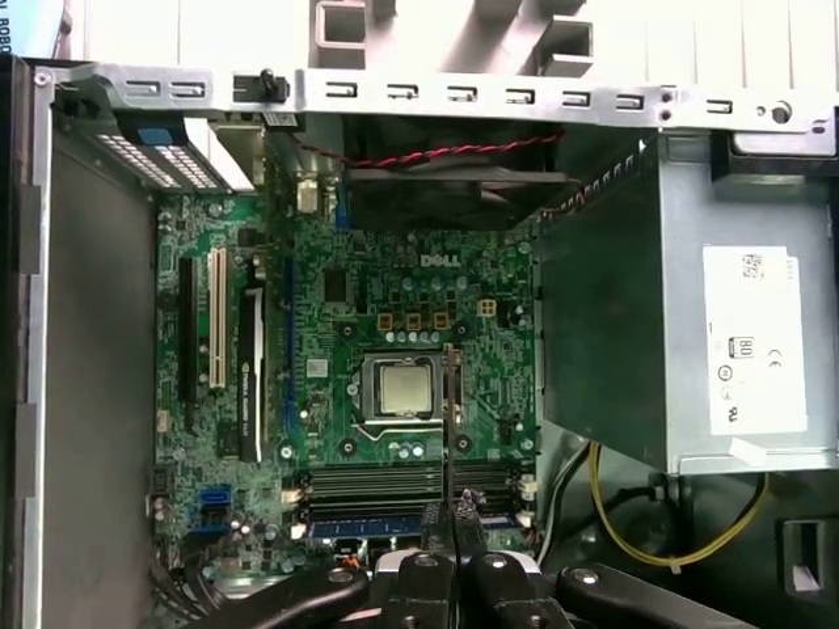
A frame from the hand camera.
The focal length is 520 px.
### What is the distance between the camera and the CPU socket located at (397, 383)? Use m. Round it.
Approx. 0.34 m.

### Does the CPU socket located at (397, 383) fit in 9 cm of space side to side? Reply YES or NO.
YES.

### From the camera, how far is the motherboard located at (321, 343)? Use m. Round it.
Approx. 0.34 m.

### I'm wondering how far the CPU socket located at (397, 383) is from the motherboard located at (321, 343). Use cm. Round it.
Approx. 6 cm.

